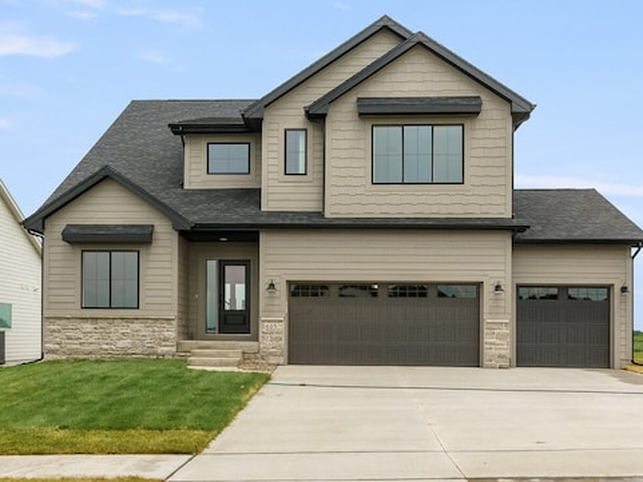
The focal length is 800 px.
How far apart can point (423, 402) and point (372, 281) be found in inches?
277

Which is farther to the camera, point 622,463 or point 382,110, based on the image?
point 382,110

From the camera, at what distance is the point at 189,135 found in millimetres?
24696

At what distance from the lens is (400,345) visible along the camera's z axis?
22094 mm

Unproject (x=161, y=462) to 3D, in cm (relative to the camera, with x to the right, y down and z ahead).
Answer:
(-197, 273, 981)

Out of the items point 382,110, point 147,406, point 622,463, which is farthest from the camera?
point 382,110

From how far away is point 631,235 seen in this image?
22616 mm

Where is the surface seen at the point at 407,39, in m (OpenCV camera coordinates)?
(2.45, -5.80, 23.23)

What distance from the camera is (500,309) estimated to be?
71.3 feet

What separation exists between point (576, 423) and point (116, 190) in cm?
1448

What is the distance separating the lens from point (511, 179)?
72.1ft

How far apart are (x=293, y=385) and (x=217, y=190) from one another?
28.6 feet

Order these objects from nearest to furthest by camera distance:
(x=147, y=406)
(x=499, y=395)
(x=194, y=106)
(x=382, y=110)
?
(x=147, y=406) < (x=499, y=395) < (x=382, y=110) < (x=194, y=106)

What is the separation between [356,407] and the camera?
1450 cm

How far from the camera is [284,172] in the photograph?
74.8 feet

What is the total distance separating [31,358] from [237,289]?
16067 millimetres

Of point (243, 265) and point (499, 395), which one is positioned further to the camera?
point (243, 265)

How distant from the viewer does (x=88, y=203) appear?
22480 millimetres

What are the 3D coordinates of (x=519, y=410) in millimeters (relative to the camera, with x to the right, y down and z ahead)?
(3517, 3019, 14288)

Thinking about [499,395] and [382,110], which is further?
[382,110]

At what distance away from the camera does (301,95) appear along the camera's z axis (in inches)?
904

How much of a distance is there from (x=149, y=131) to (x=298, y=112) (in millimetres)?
7877

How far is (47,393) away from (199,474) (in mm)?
7022
